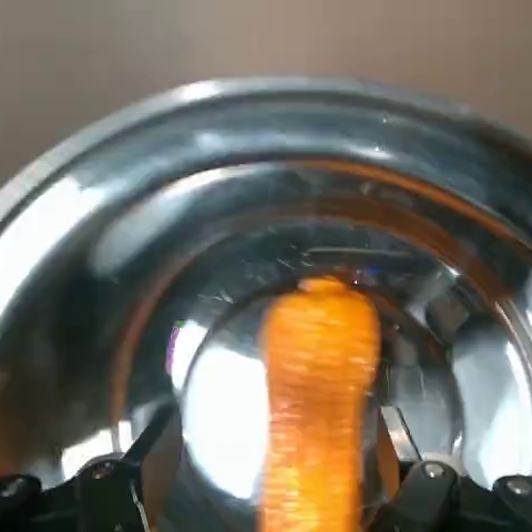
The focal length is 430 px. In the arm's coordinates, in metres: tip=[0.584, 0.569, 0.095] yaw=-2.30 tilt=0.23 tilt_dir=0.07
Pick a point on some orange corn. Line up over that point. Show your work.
Orange corn: pixel (320, 378)
Spot straight below the gripper: (288, 408)
Error right in the image: about 0.013 m
Error up in the image: about 0.013 m
Image right, in the arm's axes = (cos(yaw), sin(yaw)) = (cos(-2.30), sin(-2.30)) = (-0.666, -0.746)
Image up, in the arm's axes = (-sin(yaw), cos(yaw)) = (0.746, -0.666)
Move = error right * image right + error up * image up = 0.013 * (-0.666, -0.746) + 0.013 * (0.746, -0.666) = (0.001, -0.018) m
Target = tip + move = (0.584, 0.569) + (0.001, -0.018) = (0.585, 0.551) m
Distance to move = sqrt(0.001^2 + (-0.018)^2) = 0.018 m
Lined up before the move (within 0.02 m)? 0.018 < 0.02, so yes
